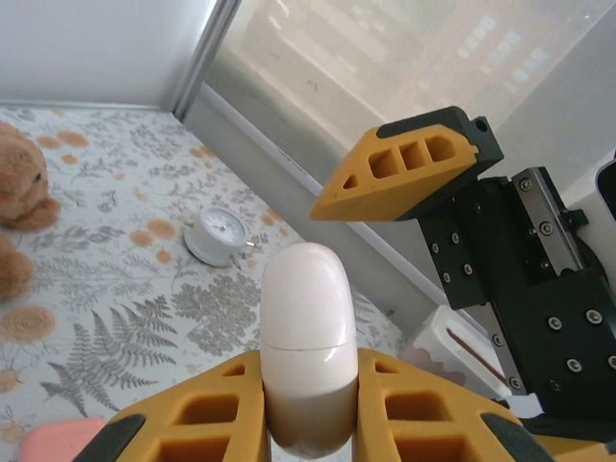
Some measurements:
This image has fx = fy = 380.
- How far should the jaws open to grab the lid at column 306, row 302?
- 0.018 m
- How far away from the viewer does the lid at column 306, row 302 sit?
- 0.073 m
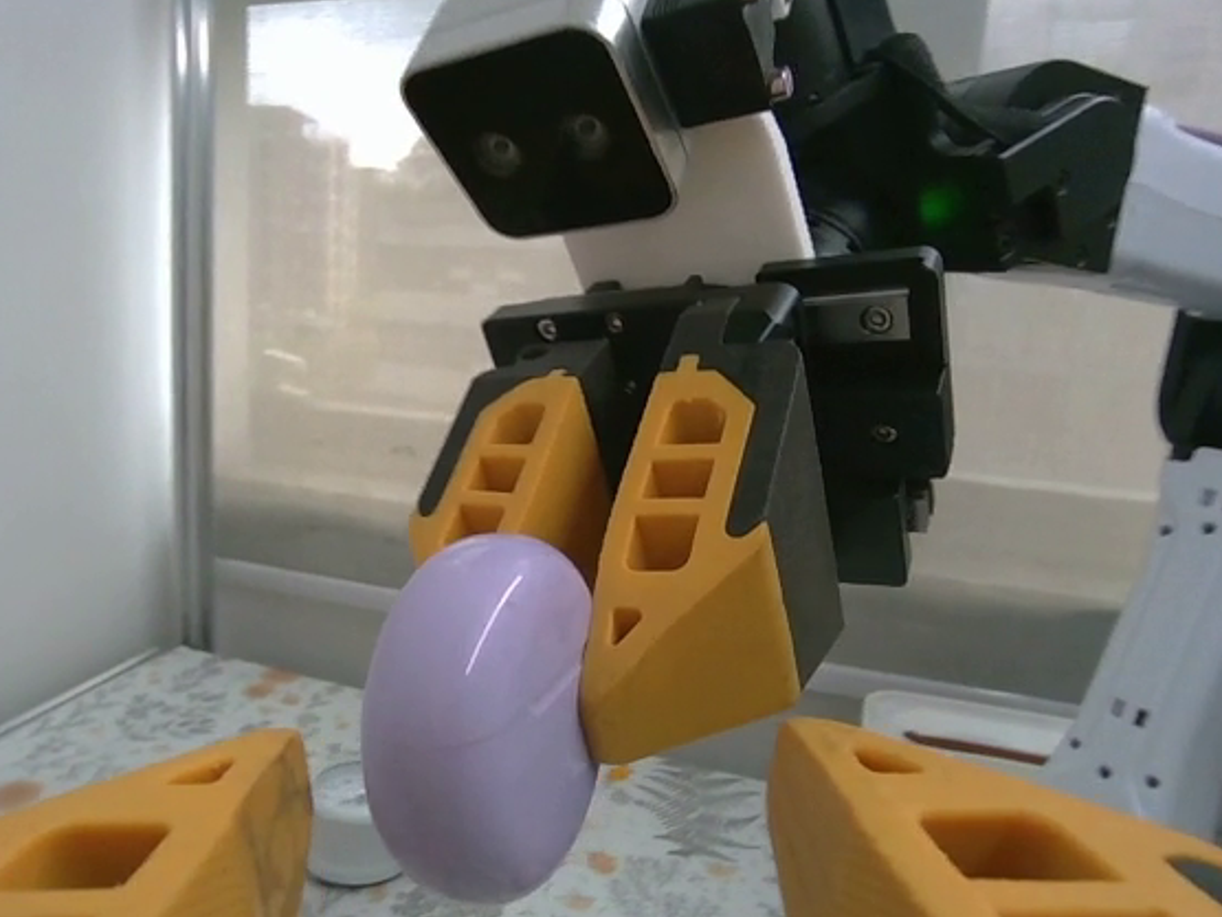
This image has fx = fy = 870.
- How far away from the viewer does the pale purple charging case at column 480, row 770 sit?
- 0.103 m
